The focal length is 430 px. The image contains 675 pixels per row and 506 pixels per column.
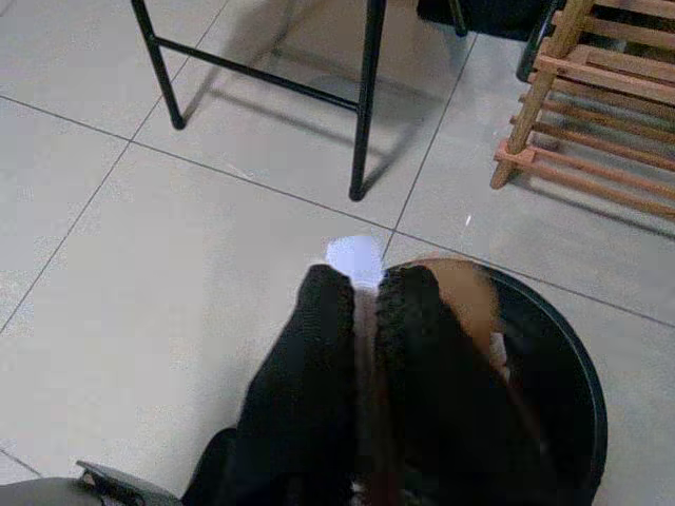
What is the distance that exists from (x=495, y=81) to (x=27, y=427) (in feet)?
3.212

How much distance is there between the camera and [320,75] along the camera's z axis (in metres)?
0.836

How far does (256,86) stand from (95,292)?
49.0cm

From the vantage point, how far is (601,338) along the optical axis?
608mm

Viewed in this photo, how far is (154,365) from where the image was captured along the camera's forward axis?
26.25 inches

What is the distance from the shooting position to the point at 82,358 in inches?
27.03

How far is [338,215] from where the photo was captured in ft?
2.370

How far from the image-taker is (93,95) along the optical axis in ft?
2.991

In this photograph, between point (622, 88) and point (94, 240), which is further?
point (94, 240)

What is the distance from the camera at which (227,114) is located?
83.7 cm

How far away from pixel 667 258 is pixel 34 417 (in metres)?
1.002

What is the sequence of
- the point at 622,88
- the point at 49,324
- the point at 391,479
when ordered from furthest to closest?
the point at 49,324 > the point at 622,88 > the point at 391,479

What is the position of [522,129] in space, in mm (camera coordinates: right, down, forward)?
(251, -160, 575)

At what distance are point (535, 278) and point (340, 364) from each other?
660 millimetres

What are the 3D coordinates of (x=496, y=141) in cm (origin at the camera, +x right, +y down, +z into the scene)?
(27.6, -18.3, 73.7)

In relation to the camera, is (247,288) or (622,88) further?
(247,288)

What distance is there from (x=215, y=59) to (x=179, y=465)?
611mm

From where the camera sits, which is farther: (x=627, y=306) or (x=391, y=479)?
(x=627, y=306)

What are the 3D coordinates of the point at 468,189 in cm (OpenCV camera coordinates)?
(22.0, -9.7, 71.1)

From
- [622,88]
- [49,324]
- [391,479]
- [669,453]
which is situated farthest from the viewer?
[49,324]

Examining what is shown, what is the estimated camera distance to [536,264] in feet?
2.151

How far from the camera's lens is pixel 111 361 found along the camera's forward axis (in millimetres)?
679

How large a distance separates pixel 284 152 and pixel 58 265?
455 mm
